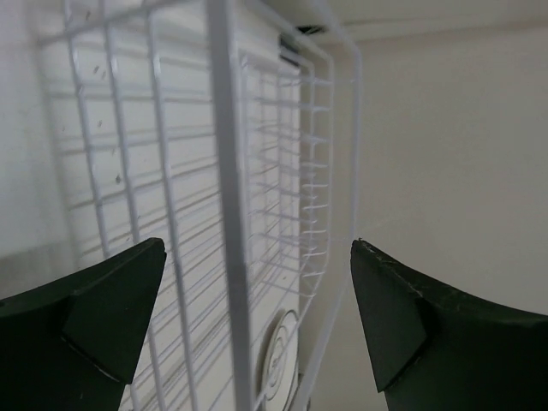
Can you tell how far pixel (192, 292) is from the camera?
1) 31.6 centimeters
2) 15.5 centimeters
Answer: 1)
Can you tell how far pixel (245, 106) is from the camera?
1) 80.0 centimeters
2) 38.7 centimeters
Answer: 2)
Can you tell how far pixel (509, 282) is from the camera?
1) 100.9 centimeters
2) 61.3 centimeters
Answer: 2)
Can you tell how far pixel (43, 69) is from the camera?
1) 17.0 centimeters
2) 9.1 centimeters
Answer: 1)
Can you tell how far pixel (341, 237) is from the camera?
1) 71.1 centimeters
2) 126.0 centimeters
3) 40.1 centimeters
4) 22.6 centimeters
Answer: 1)
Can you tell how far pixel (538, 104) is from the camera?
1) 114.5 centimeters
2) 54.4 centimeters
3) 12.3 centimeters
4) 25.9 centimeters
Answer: 2)
